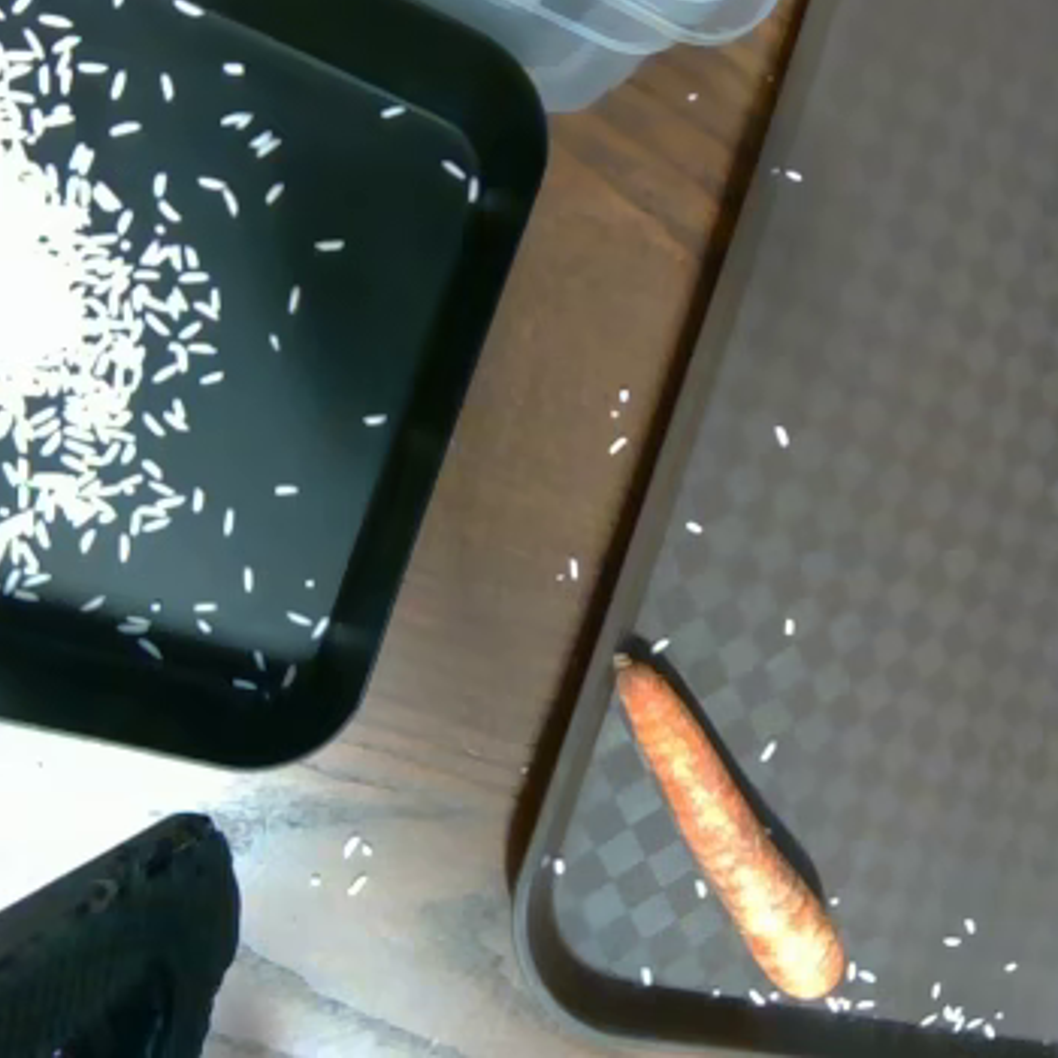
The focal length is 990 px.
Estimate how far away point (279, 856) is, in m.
0.274
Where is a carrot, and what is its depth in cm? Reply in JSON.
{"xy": [766, 896], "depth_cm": 30.0}
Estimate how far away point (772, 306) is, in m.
0.311
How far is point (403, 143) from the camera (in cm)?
26.8
